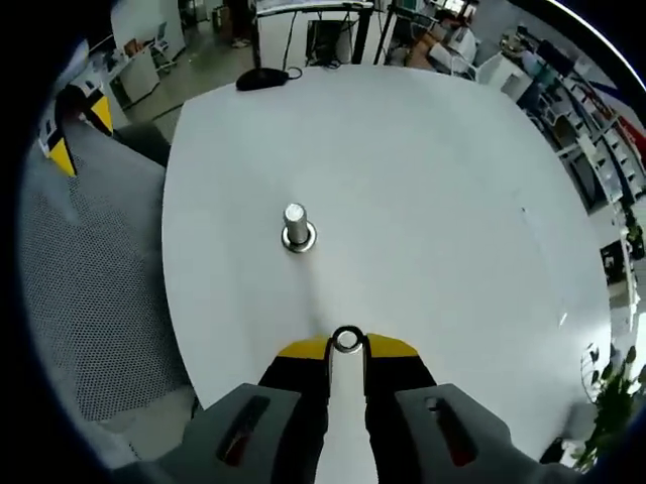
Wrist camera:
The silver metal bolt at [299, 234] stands 6.8 cm high.
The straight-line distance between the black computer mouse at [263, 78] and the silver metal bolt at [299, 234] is 36.6 cm.
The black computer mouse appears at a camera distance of 31.6 cm.
